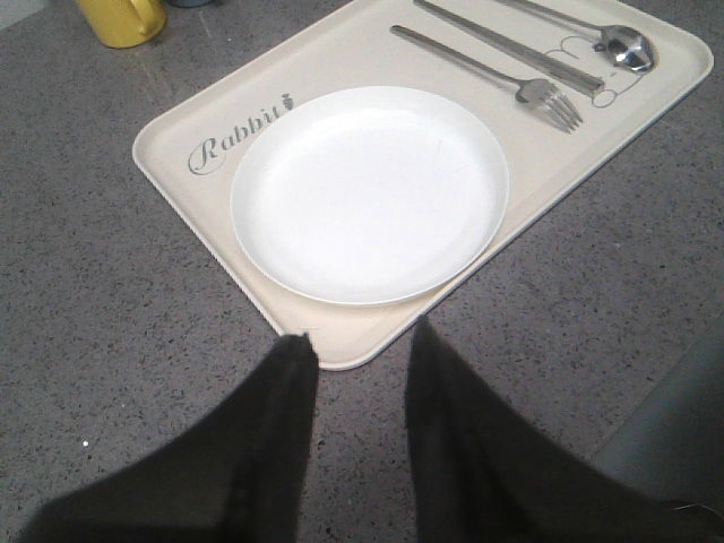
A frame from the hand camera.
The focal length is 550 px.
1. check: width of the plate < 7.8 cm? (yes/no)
no
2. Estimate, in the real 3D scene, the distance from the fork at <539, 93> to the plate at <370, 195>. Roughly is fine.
about 15 cm
